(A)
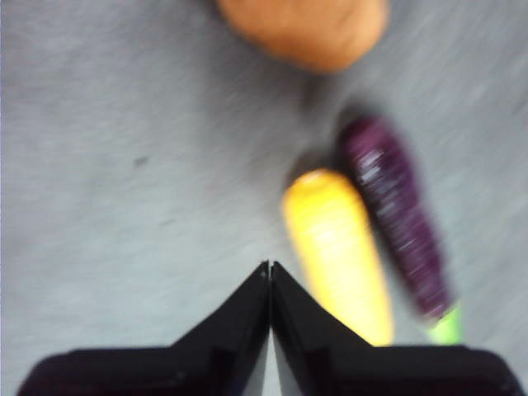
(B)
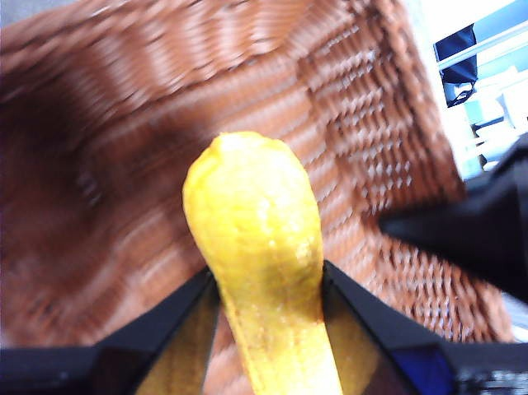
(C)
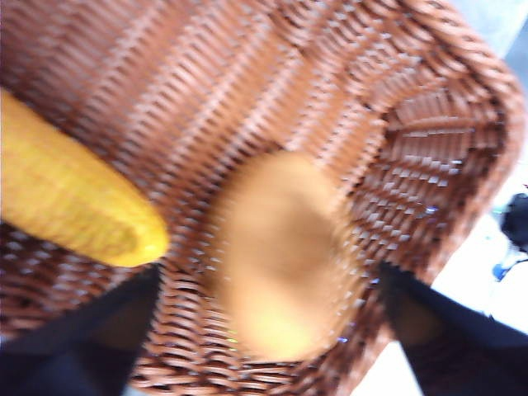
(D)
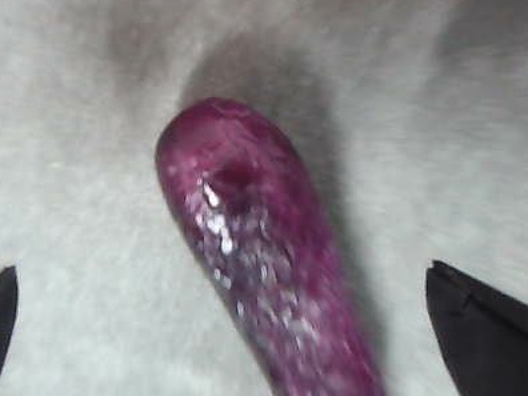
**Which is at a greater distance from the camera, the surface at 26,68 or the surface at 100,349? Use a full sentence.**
Looking at the surface at 26,68 and the surface at 100,349, the one further back is the surface at 100,349.

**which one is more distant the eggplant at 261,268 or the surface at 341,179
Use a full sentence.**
Of the eggplant at 261,268 and the surface at 341,179, the one with the larger depth is the surface at 341,179.

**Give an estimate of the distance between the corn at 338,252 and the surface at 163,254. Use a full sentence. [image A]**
The real-world distance between the corn at 338,252 and the surface at 163,254 is approximately 10.3cm.

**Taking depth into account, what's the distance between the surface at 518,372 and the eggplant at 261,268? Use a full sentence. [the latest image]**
The distance from the surface at 518,372 to the eggplant at 261,268 is 7.4cm.

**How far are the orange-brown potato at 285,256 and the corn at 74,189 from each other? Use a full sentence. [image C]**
In the real scene, the orange-brown potato at 285,256 and the corn at 74,189 are separated by 10.4cm, point to point.

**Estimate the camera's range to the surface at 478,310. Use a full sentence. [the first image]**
The depth of the surface at 478,310 is 29.8cm.

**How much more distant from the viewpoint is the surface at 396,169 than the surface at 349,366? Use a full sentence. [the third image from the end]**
Measured from the camera, the surface at 396,169 sits behind the surface at 349,366 by 8.0cm.

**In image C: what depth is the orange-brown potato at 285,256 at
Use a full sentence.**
Along the camera's viewing axis, the orange-brown potato at 285,256 is 19.7cm out.

